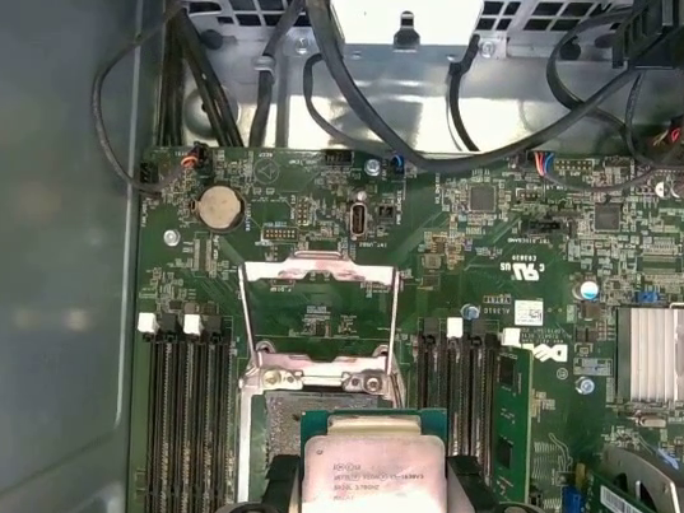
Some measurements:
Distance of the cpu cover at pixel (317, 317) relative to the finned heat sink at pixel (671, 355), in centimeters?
roughly 16 centimeters
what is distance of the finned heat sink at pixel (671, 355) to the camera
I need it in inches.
roughly 9 inches
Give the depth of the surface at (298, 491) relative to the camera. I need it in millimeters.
roughly 138 millimeters
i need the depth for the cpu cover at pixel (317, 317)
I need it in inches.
roughly 9 inches
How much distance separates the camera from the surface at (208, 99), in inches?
roughly 10 inches
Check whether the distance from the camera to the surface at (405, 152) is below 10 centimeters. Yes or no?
no
